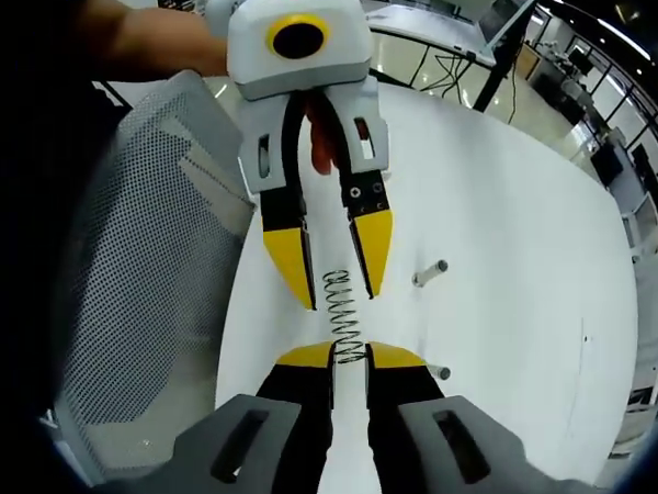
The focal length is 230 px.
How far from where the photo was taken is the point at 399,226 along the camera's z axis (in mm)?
263

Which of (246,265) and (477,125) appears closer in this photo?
(246,265)

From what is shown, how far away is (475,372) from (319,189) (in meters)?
0.290

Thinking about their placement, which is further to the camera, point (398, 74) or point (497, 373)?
point (398, 74)

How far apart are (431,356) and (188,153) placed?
0.328m

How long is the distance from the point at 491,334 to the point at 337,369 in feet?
0.612

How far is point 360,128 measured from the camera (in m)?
0.119

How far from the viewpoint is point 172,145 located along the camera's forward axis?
17.2cm

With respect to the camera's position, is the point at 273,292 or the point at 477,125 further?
the point at 477,125

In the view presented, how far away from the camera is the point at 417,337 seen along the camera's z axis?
0.707ft

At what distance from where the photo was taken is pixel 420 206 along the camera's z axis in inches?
10.83

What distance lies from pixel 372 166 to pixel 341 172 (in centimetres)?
1.7

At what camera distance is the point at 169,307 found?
18.7 centimetres

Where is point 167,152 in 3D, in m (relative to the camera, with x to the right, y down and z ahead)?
(-0.156, -0.089, 0.169)

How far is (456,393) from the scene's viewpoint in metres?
0.189

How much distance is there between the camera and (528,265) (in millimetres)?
248

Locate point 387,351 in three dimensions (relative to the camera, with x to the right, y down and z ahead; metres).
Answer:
(0.027, 0.049, 0.098)

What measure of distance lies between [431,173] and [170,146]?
0.325 meters

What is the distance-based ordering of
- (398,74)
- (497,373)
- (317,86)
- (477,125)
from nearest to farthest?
(317,86)
(497,373)
(477,125)
(398,74)

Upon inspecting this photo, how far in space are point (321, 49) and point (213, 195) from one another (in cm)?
21.2

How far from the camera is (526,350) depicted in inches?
7.93

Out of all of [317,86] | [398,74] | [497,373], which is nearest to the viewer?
[317,86]

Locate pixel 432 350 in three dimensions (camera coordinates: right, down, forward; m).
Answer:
(0.107, 0.110, 0.210)
